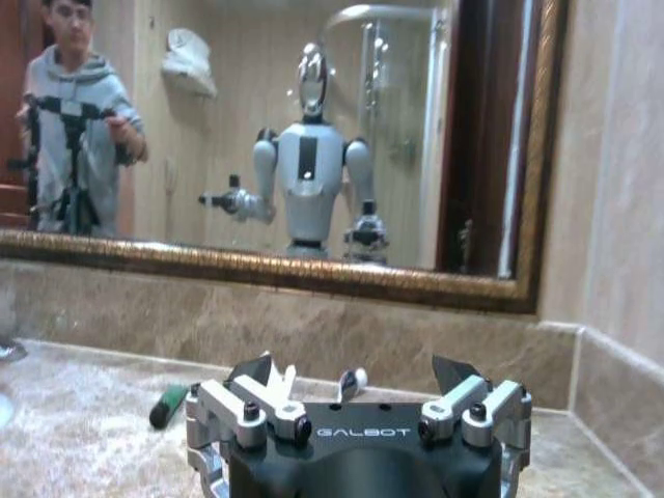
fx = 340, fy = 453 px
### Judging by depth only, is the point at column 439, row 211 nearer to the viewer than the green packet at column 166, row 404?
No

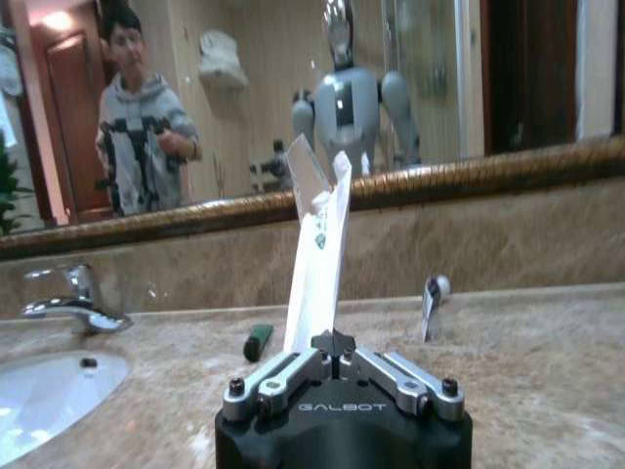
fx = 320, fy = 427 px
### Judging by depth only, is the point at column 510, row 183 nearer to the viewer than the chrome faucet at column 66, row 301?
Yes

